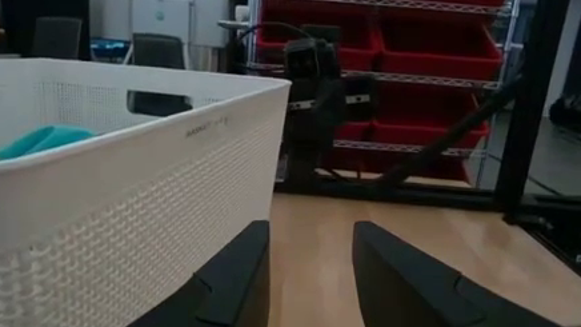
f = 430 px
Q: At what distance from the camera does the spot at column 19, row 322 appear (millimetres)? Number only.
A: 121
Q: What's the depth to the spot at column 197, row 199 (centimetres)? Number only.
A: 23.6
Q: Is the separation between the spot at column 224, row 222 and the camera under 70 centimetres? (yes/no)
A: yes
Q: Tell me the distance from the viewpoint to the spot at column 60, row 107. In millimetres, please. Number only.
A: 489
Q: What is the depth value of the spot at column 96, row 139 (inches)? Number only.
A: 5.3
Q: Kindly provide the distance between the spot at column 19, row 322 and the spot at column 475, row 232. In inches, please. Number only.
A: 25.8
